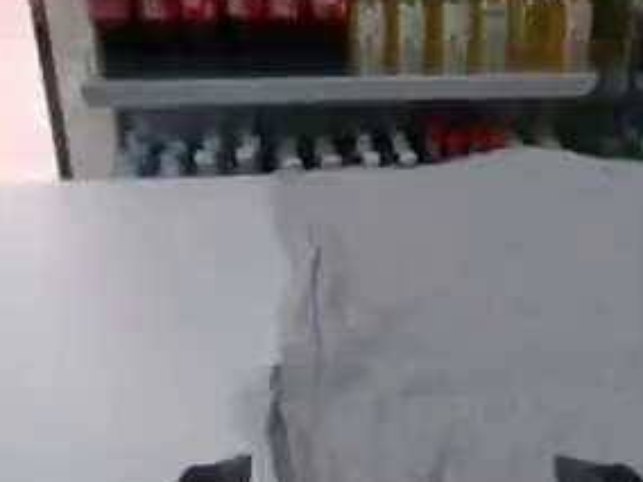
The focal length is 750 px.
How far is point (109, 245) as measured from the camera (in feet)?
1.543

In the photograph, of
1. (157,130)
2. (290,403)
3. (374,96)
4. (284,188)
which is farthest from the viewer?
(157,130)

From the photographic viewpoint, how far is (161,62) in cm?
130.5

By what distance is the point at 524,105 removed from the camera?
5.022 ft

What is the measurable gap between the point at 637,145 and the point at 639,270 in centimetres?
93.3

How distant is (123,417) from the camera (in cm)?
30.3

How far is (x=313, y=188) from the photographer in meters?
0.553

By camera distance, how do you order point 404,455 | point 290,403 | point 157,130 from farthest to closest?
1. point 157,130
2. point 290,403
3. point 404,455

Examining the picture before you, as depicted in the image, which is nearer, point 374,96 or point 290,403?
point 290,403

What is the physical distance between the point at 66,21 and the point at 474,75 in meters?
0.676

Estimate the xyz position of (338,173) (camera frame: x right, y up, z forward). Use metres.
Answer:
(0.014, 0.052, 0.583)

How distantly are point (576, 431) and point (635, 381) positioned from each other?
5.0cm

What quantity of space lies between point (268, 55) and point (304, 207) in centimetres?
85.3

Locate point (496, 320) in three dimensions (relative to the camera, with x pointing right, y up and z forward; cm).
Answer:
(8.8, -4.0, 36.8)

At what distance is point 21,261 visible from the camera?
45.0 centimetres

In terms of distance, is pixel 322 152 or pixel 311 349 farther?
pixel 322 152

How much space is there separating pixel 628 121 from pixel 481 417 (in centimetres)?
109.8

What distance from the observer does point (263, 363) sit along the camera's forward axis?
339mm

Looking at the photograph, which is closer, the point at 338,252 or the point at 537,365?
the point at 537,365

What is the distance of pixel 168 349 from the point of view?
35.2cm

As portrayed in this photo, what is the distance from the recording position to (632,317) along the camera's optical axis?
36.8cm

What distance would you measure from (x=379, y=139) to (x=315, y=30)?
269 mm

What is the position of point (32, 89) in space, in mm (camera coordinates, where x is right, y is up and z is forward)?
(-713, 373, 1919)
